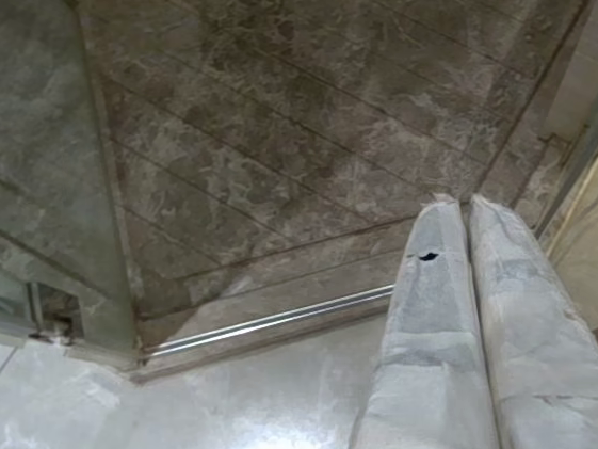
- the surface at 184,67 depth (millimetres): 994
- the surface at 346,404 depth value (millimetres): 859
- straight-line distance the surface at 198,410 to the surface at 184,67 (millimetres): 458
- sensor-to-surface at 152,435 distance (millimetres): 881
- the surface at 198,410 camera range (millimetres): 881
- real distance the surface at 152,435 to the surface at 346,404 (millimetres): 240
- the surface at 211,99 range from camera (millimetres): 976
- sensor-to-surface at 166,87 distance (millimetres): 990
